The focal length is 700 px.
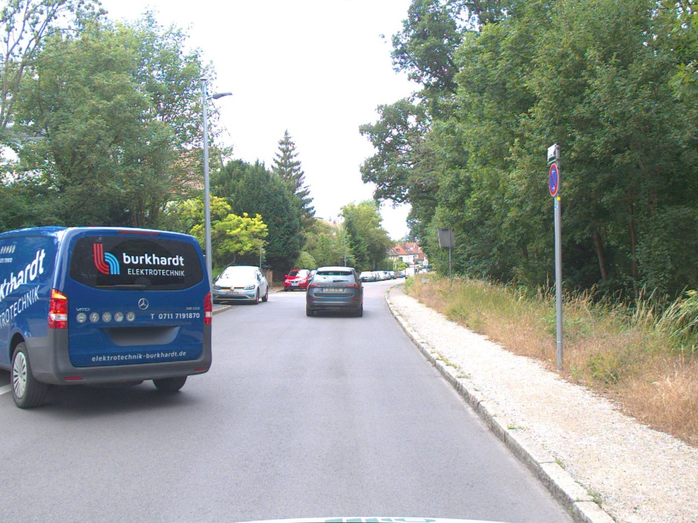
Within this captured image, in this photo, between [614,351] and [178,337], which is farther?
[614,351]

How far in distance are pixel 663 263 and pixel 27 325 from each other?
1116cm

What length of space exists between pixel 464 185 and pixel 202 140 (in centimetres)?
1043

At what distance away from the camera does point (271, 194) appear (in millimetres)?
50487

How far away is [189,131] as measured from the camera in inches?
1031

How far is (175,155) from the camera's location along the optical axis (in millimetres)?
24726

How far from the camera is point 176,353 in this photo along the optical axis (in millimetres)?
7335

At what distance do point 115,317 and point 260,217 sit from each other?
3964cm

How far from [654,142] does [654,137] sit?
0.11m

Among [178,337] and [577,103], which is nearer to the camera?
[178,337]

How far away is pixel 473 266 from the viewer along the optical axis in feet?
111

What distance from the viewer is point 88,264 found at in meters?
6.85

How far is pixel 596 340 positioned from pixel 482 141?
1114cm

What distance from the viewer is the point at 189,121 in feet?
84.2

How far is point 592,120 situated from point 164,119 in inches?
645

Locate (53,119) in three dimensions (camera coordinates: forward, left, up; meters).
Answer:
(20.24, 8.54, 3.92)

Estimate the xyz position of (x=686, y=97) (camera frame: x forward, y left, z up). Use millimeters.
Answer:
(6805, -3253, 1506)

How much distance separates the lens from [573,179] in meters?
14.0

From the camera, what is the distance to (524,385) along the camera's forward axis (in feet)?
27.7

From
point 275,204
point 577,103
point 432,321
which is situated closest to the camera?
point 577,103

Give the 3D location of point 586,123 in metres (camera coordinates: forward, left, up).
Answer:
(14.47, -4.87, 2.69)

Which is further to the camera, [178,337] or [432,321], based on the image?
[432,321]

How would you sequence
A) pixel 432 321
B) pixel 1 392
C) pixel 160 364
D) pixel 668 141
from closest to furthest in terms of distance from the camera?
pixel 160 364, pixel 1 392, pixel 668 141, pixel 432 321
